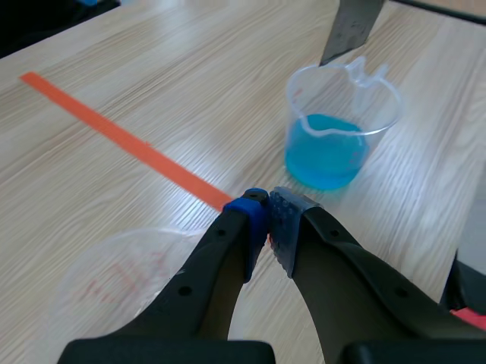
Give your best guess for how wide the cup at (345, 108) is. (in cm) Number only.

8.1

Range to the cup at (345, 108) in cm? Number only.

29.6

